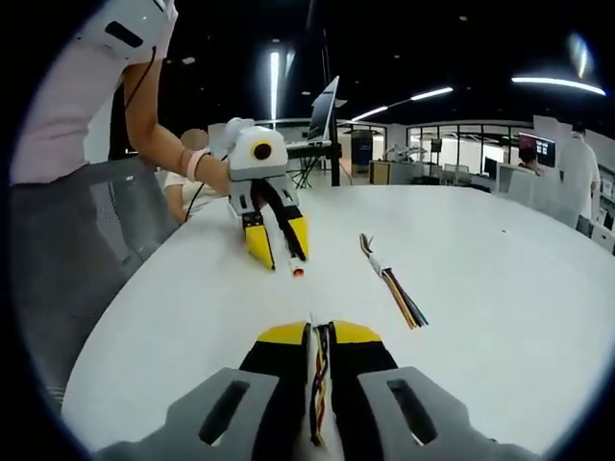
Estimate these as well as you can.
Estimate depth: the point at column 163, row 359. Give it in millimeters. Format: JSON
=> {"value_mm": 85}
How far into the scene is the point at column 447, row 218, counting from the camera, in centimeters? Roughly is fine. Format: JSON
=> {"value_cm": 34}
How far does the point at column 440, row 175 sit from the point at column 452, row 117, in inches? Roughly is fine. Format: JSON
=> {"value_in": 80}
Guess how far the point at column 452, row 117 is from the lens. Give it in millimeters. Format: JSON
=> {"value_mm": 4197}
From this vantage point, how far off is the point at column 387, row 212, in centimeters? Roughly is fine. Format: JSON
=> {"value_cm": 38}
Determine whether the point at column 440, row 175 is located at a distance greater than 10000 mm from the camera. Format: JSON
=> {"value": false}
